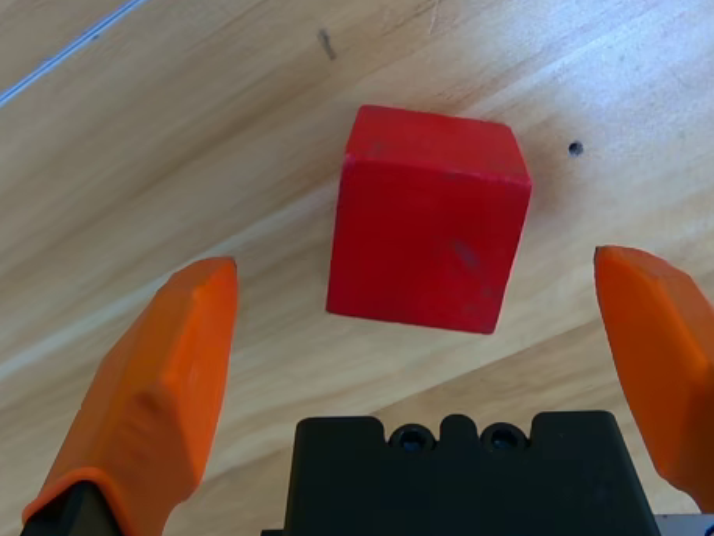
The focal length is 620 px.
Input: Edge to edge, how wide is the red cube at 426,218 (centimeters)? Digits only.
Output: 3.9
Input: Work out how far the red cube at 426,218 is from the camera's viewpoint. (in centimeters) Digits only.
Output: 13.0
